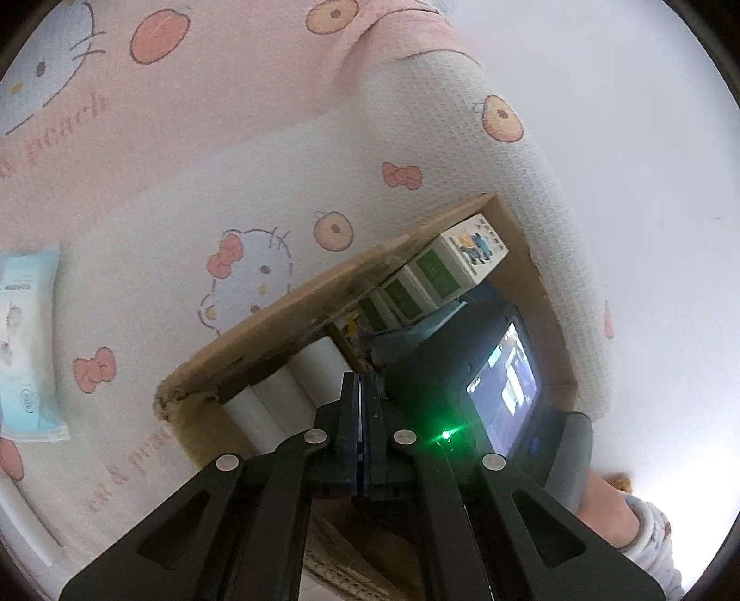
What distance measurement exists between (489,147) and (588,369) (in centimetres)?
28.1

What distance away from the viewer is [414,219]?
13.93 inches

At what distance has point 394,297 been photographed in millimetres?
268

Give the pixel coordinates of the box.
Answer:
[295,305]

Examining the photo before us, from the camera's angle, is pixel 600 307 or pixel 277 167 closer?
pixel 600 307

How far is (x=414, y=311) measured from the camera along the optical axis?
0.261 metres

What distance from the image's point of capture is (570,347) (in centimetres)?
26.4

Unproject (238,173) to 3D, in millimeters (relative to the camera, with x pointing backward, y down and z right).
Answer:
(-305, -169, -161)

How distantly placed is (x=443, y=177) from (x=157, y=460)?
0.439m

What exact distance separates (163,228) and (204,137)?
128mm

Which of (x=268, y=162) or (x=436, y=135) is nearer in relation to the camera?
(x=436, y=135)

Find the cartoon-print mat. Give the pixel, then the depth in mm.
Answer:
(231, 194), 298 mm

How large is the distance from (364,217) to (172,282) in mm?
267

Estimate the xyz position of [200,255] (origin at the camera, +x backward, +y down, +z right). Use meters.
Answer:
(-0.268, -0.055, -0.180)

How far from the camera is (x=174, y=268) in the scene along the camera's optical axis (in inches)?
9.81

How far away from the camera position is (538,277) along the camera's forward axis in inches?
10.05

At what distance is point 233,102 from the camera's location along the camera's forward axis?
260 millimetres

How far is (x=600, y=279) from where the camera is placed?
25.3 cm

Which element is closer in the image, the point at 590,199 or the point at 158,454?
the point at 158,454
